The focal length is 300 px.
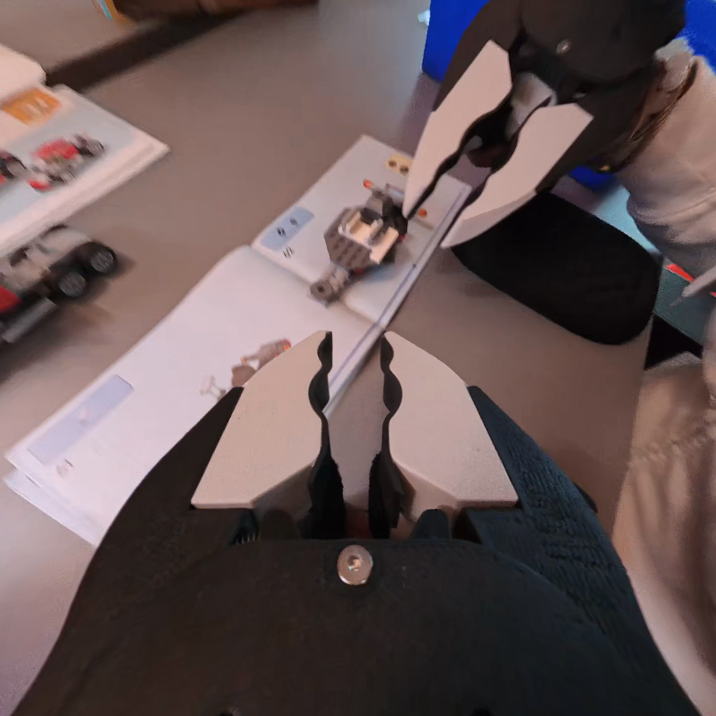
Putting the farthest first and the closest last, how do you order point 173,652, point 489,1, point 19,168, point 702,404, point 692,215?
point 19,168, point 692,215, point 702,404, point 489,1, point 173,652

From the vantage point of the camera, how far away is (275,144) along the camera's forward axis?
0.29m

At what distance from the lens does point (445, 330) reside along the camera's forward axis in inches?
9.26

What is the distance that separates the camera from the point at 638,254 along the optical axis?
26.4 cm

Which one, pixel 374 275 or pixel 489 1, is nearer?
pixel 489 1

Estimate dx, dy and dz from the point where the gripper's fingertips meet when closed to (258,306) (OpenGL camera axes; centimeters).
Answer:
(-7.1, 2.8, -7.4)

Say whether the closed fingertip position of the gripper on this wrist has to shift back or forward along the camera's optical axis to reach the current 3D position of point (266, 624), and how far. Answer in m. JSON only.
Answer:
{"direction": "back", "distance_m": 0.100}

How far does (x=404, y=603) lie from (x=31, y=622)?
0.21m

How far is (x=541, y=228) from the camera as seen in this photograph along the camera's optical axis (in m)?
0.27

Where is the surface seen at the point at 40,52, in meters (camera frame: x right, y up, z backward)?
(-0.319, 0.307, -0.301)

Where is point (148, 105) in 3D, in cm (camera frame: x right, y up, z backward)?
(-20.3, 24.5, -29.1)

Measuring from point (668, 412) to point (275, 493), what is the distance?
27.9 cm

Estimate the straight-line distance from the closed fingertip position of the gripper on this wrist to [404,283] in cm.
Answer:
12.2

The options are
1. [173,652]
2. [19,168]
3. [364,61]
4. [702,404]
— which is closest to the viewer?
[173,652]

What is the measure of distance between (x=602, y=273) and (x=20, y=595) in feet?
1.40

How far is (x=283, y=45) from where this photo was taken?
0.36 metres

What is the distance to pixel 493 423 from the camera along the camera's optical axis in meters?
0.08

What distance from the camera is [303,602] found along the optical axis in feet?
0.15

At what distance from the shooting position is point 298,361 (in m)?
0.11

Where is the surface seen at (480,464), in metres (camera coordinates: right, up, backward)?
(0.029, -0.025, -0.070)

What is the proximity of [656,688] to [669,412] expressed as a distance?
0.25m

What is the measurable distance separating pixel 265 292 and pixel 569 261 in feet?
0.83

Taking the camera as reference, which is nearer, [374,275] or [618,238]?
[374,275]

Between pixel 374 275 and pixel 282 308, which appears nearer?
pixel 282 308

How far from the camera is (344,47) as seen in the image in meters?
0.38

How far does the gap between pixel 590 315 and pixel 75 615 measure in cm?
30.7

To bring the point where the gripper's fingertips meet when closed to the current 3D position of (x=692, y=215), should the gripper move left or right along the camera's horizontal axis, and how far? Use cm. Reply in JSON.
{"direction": "right", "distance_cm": 24.5}
